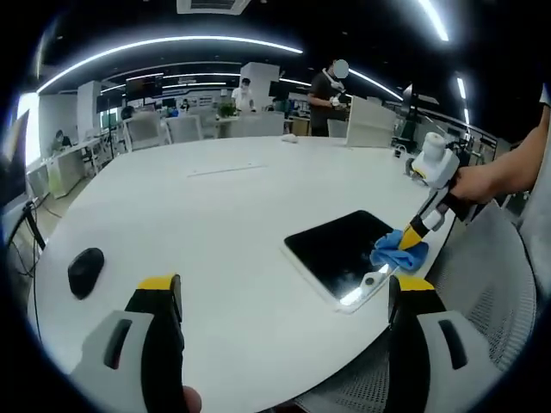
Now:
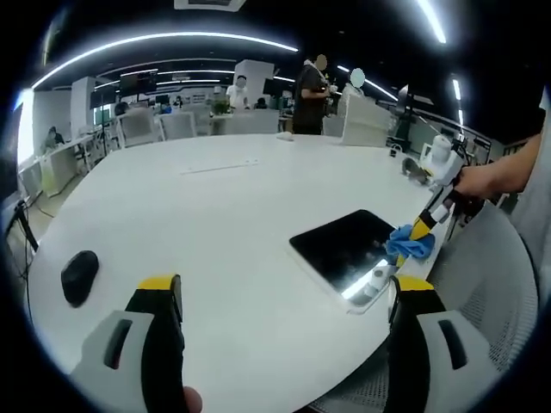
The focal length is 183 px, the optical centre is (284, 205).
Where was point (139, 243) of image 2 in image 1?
[143, 242]
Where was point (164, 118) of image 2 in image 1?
[171, 121]
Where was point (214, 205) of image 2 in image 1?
[216, 206]
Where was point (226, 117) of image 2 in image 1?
[233, 120]
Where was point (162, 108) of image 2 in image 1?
[169, 112]
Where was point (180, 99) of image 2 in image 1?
[187, 102]
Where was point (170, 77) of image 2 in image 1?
[175, 80]
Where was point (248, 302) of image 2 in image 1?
[241, 298]
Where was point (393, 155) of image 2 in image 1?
[397, 155]
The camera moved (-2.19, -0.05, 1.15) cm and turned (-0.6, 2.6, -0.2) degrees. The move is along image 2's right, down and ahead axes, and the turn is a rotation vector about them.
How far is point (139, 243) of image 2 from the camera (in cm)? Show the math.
In image 1: (143, 242)
Lens distortion: too large to triangulate
Estimated depth ≈ 25.5 cm
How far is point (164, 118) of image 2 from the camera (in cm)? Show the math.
In image 1: (171, 121)
Lens distortion: too large to triangulate
Estimated depth ≈ 145.2 cm
